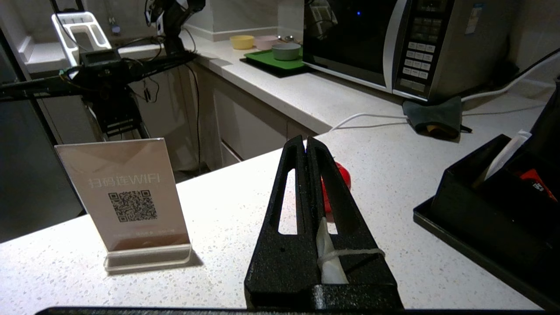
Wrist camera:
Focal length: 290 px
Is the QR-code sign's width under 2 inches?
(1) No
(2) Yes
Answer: (1) No
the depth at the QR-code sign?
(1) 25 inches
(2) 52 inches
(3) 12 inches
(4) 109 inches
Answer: (3) 12 inches
